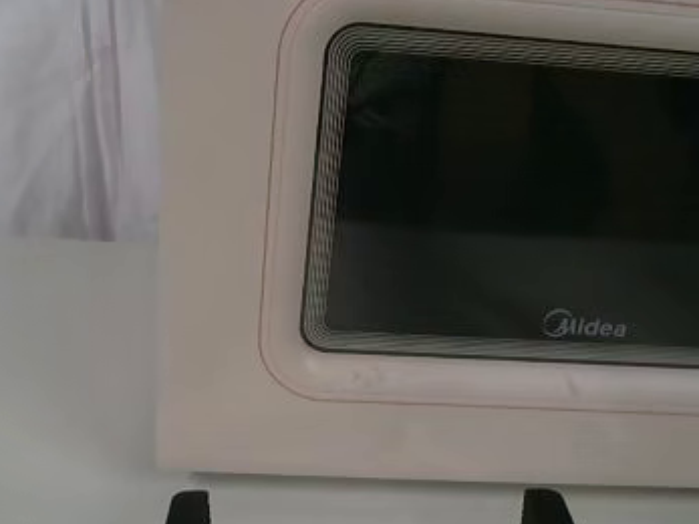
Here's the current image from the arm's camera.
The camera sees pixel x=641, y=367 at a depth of 33.0 cm.
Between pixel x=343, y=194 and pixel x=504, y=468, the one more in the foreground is pixel x=343, y=194.
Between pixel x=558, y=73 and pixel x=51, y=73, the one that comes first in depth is pixel x=558, y=73.
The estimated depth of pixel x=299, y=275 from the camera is 29.7 cm.
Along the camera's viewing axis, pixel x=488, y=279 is 30.6 cm out.
